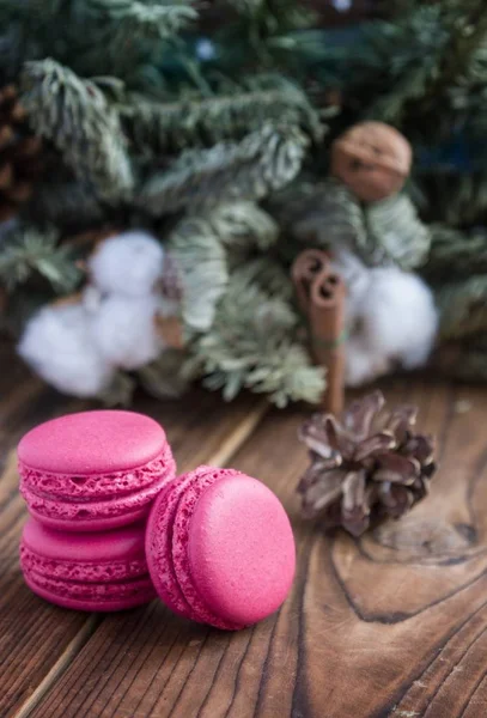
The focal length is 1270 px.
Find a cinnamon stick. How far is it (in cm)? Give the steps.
Location: (323, 318)
Endpoints: (311, 249), (339, 413)
Size in the image = √((339 − 311)² + (413 − 249)²) = 166 px
True size ≈ 6.2 cm
Depth = focal length × true size ÷ size in the image = 1270 × 6.2 ÷ 166 = 47.4 cm
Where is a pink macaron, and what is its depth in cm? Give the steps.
Location: (220, 548)
Endpoints: (187, 474), (254, 622)
Size in the image = √((254 − 187)² + (622 − 474)²) = 162 px
True size ≈ 4.4 cm
Depth = focal length × true size ÷ size in the image = 1270 × 4.4 ÷ 162 = 34.5 cm
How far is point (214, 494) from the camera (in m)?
0.350
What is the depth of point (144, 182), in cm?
48.4
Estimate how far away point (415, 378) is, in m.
0.538
